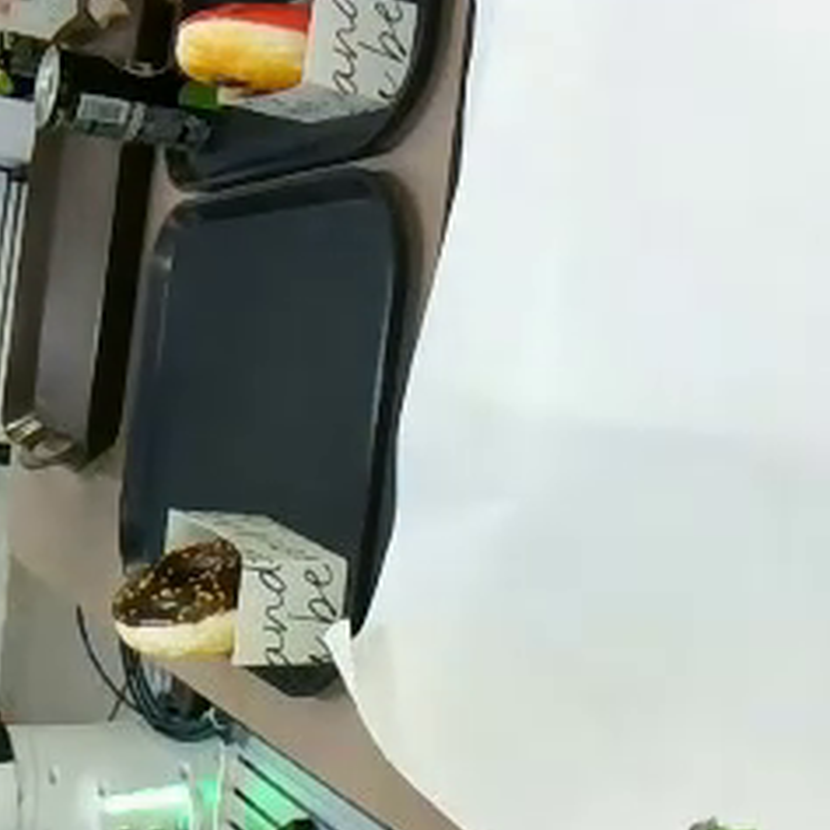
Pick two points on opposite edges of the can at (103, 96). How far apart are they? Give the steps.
Physical size ≈ 11.6 cm
Edges: (35, 86), (212, 113)
Size in the image = √((212 - 35)² + (113 - 86)²) = 179 px
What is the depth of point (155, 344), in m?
0.865
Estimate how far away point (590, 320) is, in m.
0.430
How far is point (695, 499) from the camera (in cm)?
39.1
